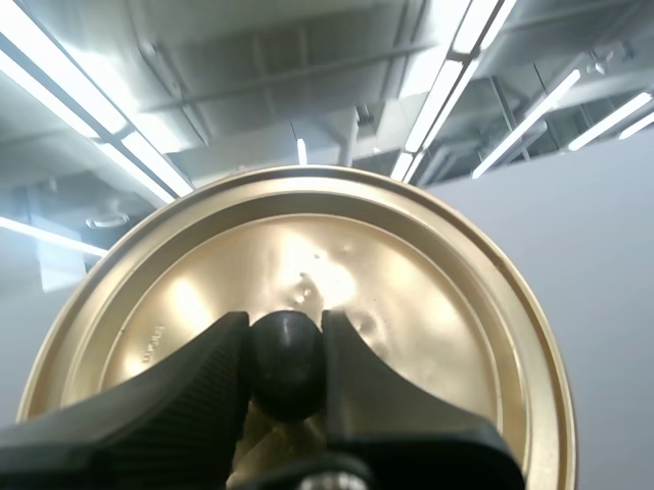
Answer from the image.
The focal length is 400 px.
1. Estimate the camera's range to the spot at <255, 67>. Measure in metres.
1.89 meters.
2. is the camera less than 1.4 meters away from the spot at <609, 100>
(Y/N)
N.
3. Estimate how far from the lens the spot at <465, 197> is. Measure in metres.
0.49 meters.
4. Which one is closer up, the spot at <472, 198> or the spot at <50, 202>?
The spot at <472, 198>.
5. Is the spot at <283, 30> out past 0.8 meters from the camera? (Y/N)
Y.
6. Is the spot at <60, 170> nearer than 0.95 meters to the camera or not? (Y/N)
N.
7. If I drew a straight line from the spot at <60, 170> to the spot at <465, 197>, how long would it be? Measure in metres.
2.45 meters.
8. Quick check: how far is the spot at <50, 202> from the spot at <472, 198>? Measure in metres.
3.04 meters.
